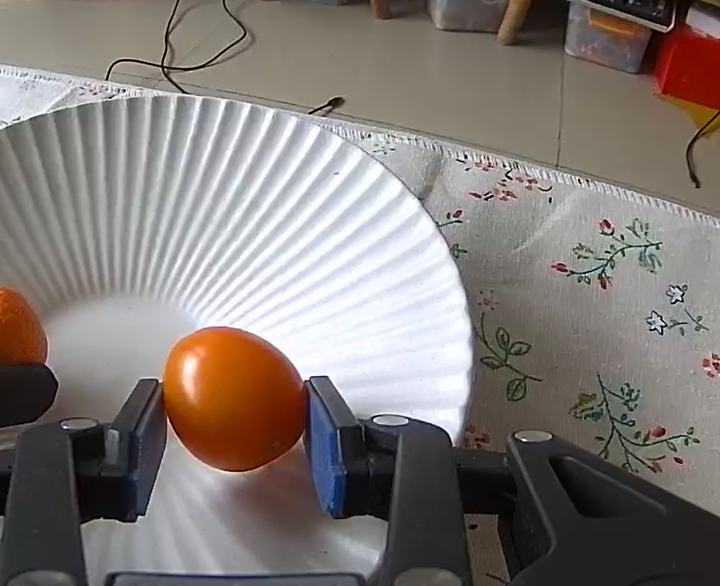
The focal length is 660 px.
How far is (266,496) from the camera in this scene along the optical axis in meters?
0.158

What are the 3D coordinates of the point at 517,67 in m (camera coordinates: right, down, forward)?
(0.266, -0.355, 1.002)

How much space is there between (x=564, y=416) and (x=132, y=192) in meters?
0.171

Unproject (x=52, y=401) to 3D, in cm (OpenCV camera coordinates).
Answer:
(-8.5, 3.2, 16.9)

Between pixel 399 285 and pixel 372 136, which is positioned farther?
pixel 372 136

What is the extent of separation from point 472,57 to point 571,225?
83.1 cm

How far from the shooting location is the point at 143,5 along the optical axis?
1.085 metres

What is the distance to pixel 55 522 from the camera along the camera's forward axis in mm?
66

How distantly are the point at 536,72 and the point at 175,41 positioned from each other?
0.596 metres

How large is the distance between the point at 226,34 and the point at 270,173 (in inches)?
35.42

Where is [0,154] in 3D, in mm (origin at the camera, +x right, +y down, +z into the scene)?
(-135, -52, 218)

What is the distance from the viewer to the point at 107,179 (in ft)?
0.744

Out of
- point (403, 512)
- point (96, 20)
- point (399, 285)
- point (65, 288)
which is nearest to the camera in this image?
point (403, 512)

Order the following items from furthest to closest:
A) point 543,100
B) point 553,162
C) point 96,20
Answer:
point 96,20, point 543,100, point 553,162

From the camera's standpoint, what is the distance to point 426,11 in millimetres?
1101

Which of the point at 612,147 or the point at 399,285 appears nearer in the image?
the point at 399,285

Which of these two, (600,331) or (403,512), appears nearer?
(403,512)

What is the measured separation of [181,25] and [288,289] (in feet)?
3.236

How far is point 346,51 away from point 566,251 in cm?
83.7

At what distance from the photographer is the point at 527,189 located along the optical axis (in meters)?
0.273

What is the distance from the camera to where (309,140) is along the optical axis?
0.733 ft

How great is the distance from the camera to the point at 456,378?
0.162 m

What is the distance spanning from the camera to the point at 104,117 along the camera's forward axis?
232mm
